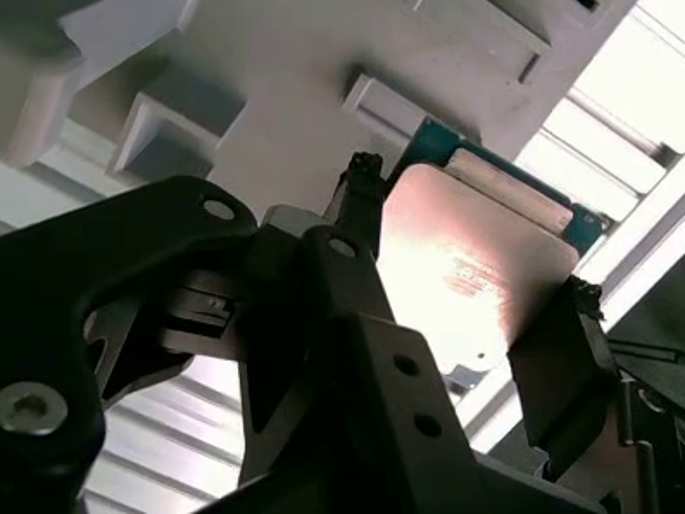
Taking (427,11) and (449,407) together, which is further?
(427,11)

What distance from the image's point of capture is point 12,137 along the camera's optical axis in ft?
0.52

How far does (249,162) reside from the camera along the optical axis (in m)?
0.31

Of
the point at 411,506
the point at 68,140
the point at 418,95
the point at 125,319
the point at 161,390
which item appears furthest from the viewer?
the point at 161,390

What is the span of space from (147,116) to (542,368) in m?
0.19

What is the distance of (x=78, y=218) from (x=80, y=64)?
7.8cm

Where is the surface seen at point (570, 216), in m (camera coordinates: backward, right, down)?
(-0.135, 0.046, -0.008)

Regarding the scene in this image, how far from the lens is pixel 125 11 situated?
20.6 centimetres

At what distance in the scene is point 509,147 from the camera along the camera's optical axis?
288 millimetres

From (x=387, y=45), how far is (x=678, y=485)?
0.22m

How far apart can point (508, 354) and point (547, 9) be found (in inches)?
6.44

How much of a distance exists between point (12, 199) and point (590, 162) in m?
0.27

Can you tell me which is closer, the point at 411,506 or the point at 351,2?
the point at 411,506

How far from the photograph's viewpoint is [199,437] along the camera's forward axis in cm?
40.3

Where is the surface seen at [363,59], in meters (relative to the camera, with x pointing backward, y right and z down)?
(-0.278, 0.009, -0.078)

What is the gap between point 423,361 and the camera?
3.44 inches

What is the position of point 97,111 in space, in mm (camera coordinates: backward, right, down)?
(-304, -103, -61)

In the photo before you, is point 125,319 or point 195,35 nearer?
point 125,319

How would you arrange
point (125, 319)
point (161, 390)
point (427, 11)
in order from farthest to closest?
1. point (161, 390)
2. point (427, 11)
3. point (125, 319)

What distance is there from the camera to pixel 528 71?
26.2 centimetres

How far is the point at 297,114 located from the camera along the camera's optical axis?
293 millimetres

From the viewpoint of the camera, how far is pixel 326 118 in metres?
0.29
